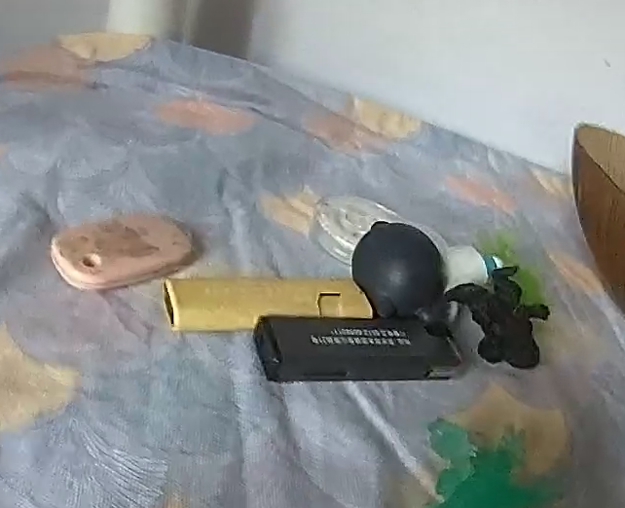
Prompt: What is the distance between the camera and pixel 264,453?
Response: 0.176 m

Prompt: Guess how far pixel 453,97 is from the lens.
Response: 0.482 m

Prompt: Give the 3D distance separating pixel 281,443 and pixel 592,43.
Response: 0.459 m

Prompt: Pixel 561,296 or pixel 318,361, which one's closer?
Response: Pixel 318,361

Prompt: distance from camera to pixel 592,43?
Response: 0.465 m

